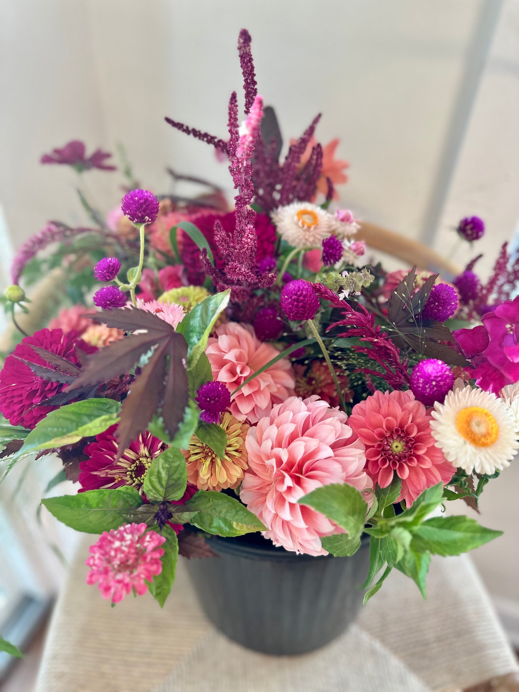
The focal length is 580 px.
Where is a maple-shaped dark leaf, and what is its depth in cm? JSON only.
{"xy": [151, 376], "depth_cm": 36.3}
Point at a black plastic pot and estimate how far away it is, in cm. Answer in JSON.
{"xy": [278, 593], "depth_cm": 58.6}
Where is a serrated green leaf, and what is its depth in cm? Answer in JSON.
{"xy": [98, 509], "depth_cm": 41.5}
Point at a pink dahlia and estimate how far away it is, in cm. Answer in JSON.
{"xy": [299, 469], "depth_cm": 42.7}
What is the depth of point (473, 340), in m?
0.438
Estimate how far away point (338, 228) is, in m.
0.543
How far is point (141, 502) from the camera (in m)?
0.436
